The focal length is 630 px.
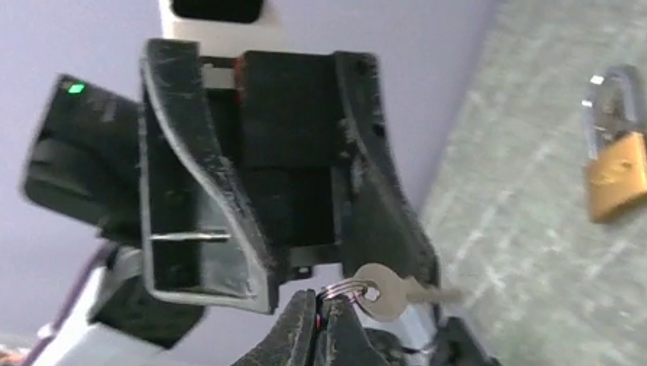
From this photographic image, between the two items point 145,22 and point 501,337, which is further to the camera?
point 145,22

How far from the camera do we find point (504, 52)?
2.130ft

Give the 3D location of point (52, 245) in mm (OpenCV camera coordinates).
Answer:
(-329, 77, 772)

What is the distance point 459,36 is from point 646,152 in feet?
1.074

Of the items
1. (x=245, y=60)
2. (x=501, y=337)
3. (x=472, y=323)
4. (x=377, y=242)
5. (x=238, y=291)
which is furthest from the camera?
(x=472, y=323)

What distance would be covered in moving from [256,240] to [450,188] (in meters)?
0.530

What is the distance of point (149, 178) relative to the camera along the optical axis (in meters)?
0.246

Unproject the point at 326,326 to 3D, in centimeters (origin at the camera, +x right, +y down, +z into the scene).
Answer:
(0.1, 2.7, 11.7)

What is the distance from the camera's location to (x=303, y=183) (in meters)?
0.279

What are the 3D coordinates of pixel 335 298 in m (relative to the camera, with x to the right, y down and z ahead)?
(0.003, 0.025, 0.136)

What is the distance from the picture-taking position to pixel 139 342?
39.5 cm

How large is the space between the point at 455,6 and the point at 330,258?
489mm

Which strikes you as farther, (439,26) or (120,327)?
(439,26)

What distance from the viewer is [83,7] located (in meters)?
0.662

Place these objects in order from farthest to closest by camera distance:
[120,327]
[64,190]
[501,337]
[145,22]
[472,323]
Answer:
[145,22] → [472,323] → [501,337] → [120,327] → [64,190]

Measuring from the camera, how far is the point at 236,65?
27.6 cm

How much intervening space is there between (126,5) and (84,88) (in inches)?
14.67

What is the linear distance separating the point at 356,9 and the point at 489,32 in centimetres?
14.7

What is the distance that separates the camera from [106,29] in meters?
0.671

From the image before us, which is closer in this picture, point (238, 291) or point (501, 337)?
point (238, 291)

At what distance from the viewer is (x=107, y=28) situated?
672mm

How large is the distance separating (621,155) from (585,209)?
5.9cm

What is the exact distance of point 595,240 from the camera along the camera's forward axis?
0.453 m
